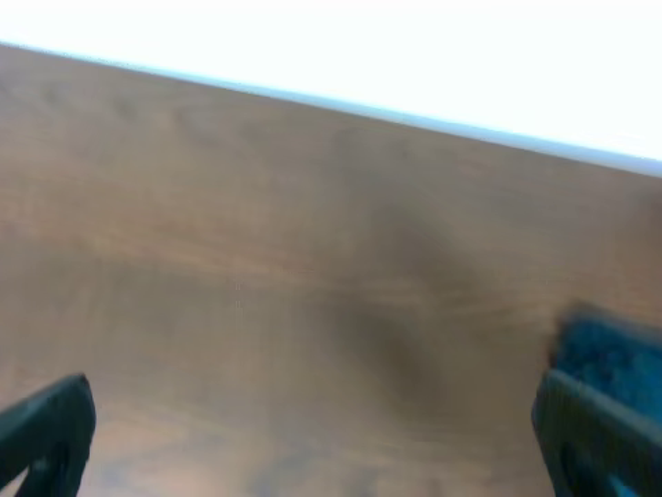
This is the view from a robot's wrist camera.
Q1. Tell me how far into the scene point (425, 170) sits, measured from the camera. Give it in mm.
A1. The depth is 674mm.

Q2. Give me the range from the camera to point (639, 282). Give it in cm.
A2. 61.5cm from the camera.

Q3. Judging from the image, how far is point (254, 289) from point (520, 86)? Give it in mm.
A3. Approximately 482mm.

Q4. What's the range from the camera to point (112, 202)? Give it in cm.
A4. 56.2cm.

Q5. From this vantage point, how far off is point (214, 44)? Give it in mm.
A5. Looks like 660mm.

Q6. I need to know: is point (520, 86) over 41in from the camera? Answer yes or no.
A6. no

